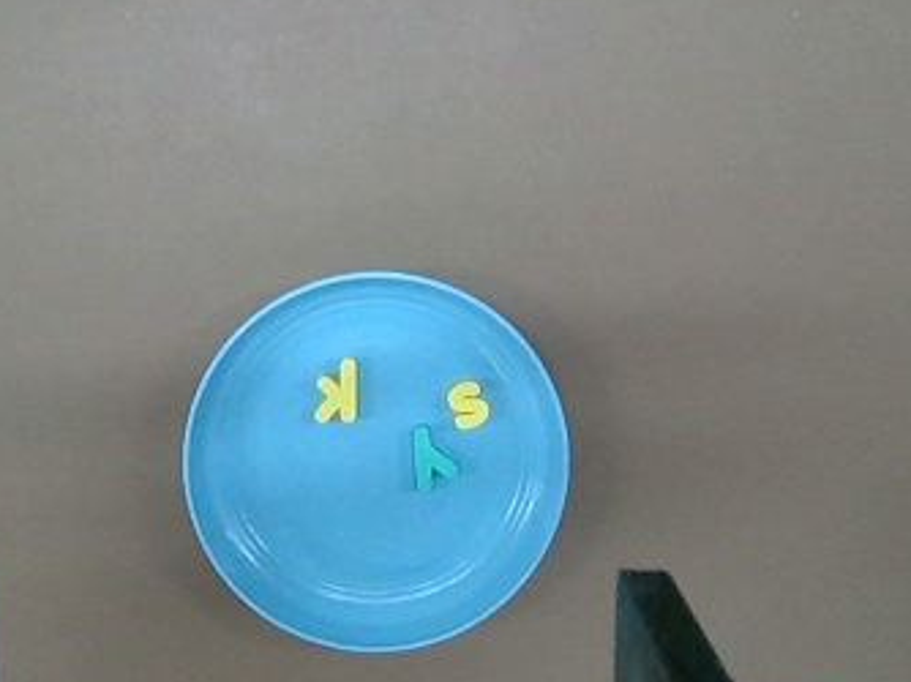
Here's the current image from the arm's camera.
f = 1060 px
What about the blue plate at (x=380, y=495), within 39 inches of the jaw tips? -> yes
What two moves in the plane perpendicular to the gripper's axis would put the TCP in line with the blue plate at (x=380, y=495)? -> 0.5 inches right, 5.1 inches down
